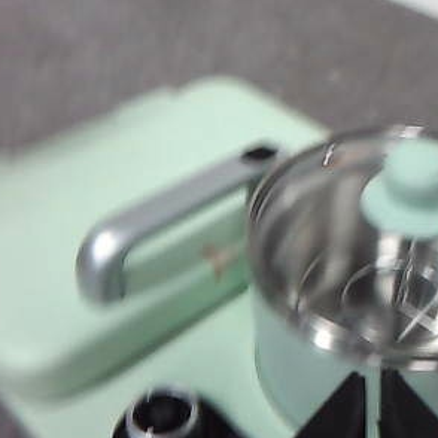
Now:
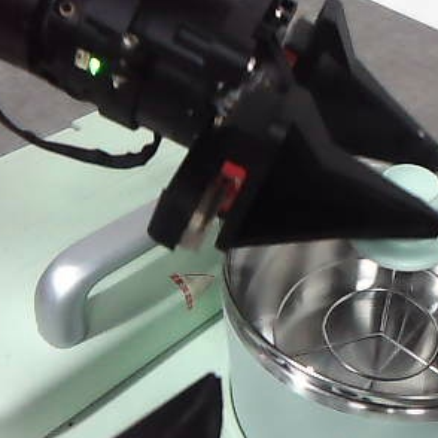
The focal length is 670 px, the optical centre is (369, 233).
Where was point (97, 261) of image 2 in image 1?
[133, 228]
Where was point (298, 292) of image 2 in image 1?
[321, 266]
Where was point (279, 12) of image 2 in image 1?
moved
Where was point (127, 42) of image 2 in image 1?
moved
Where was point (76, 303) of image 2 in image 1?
[114, 266]
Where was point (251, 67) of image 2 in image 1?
moved
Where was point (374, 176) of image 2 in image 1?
moved
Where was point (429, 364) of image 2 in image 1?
out of view
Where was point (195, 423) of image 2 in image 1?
on the gripper
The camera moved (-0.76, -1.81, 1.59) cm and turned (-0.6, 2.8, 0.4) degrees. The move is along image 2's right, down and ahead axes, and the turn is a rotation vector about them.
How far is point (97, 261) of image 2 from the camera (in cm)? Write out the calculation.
In image 1: (133, 228)
Lens distortion: small
Without the rotation = (133, 228) rotated by (0.6, -2.8, -0.4) degrees = (95, 223)
Disparity in y = 223 - 261 = -38 px
Pixels from centre = 223 - 233 = -10 px
Depth = (focal length * move down - pixels from centre * move ahead) / disparity = (670 * (-1.81) - (-10) * 1.59) / (-38) = (-1212.7 - (-15.9)) / (-38) = -1196.8 / (-38) = 31.5 cm
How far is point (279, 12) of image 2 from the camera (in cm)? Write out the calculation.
In image 1: it moved, so can't triangulate
Depth ≈ 25.9 cm
